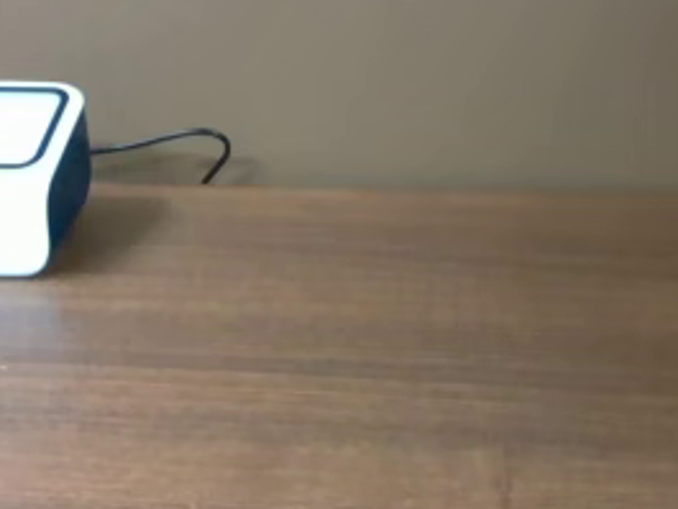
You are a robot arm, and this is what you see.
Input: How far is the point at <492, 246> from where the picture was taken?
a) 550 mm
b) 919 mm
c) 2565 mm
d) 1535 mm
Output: a
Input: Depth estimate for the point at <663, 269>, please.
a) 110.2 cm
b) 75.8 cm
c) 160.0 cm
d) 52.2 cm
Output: d
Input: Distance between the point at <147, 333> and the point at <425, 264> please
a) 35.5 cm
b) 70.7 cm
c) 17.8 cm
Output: c
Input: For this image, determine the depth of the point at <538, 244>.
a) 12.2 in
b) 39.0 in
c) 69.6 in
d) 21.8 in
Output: d
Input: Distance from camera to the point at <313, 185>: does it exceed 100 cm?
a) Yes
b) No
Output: b
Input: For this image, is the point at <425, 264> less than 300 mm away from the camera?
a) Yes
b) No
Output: b
